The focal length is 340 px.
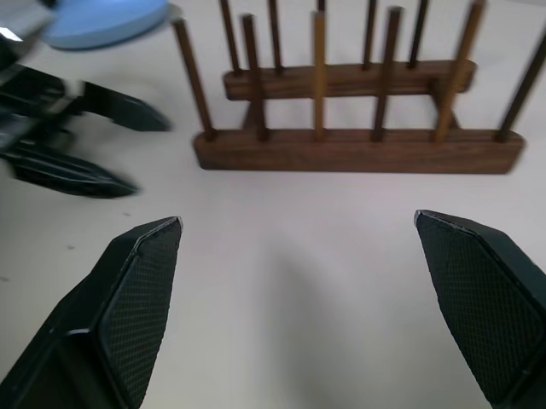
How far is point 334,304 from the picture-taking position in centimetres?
15.7

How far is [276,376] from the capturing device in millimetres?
141

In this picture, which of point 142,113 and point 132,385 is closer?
point 132,385

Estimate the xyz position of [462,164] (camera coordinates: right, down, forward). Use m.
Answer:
(0.119, -0.025, 0.207)

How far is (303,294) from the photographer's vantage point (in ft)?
0.54

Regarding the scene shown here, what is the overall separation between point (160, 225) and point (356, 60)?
30.1 cm

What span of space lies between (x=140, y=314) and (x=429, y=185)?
18.8 cm

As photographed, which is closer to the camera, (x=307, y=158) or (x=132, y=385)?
(x=132, y=385)

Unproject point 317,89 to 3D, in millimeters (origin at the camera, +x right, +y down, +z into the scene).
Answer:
(27, -65, 191)

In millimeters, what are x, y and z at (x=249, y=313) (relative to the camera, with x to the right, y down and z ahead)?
(-10, 52, 161)

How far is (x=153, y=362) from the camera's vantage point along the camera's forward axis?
0.247 feet

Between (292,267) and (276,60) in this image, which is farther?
(276,60)

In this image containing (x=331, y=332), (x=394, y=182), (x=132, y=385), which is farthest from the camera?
(x=394, y=182)

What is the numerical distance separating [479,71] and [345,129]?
15.9cm

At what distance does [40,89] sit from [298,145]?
180 millimetres

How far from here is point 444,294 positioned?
86 millimetres

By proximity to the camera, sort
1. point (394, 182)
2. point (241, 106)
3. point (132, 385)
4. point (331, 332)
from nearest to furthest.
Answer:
point (132, 385), point (331, 332), point (394, 182), point (241, 106)

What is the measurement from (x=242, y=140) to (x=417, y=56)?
170mm

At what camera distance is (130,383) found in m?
0.06

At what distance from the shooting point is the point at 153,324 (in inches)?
3.01

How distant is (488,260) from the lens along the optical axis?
69 mm

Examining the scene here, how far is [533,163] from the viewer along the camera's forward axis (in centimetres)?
20.9

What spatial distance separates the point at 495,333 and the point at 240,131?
0.20 m
